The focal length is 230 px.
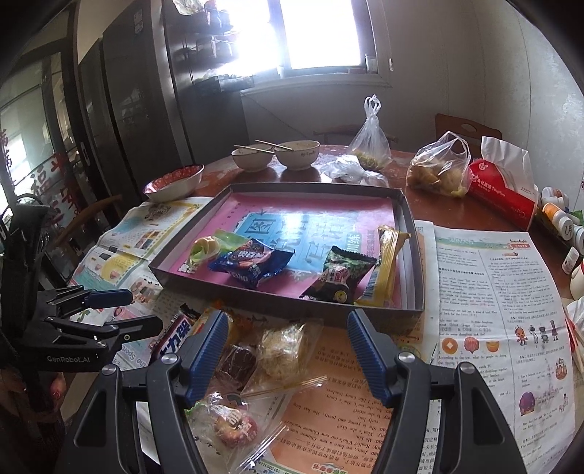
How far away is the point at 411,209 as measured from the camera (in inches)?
13.35

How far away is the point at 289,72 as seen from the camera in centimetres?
105.9

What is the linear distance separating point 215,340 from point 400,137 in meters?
1.384

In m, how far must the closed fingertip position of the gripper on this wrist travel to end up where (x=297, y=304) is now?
0.058

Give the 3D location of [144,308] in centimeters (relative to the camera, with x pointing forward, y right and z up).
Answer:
(24.0, -18.6, -6.8)

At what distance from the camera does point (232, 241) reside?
305 mm

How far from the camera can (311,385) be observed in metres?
0.150

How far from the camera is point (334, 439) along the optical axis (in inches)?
4.80

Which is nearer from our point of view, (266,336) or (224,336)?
(224,336)

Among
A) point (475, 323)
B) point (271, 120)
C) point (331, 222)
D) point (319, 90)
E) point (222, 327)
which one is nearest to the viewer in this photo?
point (222, 327)

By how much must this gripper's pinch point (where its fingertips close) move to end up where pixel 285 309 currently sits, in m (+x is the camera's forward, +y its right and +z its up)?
(0.070, -0.005, -0.012)

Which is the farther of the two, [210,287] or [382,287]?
[210,287]

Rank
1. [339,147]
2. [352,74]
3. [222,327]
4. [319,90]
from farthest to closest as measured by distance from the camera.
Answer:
[319,90], [352,74], [339,147], [222,327]

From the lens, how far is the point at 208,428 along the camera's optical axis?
0.115 metres

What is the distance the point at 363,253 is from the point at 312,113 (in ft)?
4.031

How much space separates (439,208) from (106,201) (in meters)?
1.366

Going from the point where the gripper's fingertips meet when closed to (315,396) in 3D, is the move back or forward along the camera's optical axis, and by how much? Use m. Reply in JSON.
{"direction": "forward", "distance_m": 0.024}

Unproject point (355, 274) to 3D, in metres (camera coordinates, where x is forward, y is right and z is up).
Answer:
(0.208, 0.063, -0.018)

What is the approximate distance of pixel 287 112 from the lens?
3.872ft

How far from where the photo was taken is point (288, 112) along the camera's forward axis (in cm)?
117.5

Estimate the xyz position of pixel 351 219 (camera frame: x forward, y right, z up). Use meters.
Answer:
(0.309, 0.089, 0.051)

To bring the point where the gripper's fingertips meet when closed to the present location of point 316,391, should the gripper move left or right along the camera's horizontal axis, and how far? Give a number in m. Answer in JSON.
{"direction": "right", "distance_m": 0.021}

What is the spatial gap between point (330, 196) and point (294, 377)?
28.5 centimetres

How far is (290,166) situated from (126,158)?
3.524ft

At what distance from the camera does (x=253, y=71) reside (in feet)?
3.395

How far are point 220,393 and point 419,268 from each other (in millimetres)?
212
